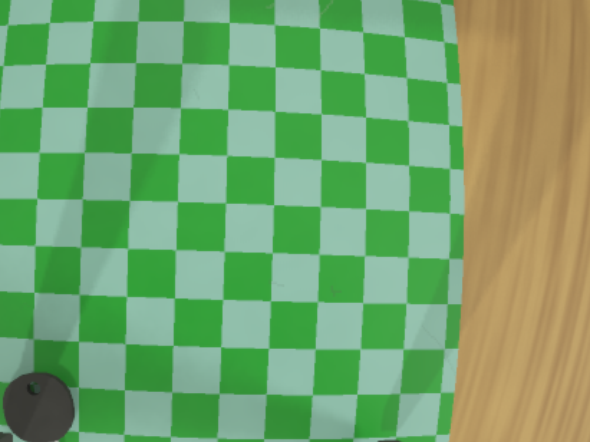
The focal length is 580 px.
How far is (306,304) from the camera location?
160 millimetres

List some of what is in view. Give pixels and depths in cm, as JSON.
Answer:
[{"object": "key", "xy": [45, 432], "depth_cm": 14.3}]

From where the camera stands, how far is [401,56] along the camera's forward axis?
169 millimetres

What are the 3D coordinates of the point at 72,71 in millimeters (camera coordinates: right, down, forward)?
(-62, -44, 153)

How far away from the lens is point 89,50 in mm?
154

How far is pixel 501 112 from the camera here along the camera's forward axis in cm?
17.5

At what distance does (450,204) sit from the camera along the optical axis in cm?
16.9

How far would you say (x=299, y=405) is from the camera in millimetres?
158

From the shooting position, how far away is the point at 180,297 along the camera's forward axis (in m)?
0.155

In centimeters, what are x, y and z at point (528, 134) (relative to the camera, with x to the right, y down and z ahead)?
(7.6, -2.8, 17.6)

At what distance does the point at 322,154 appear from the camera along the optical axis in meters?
0.163
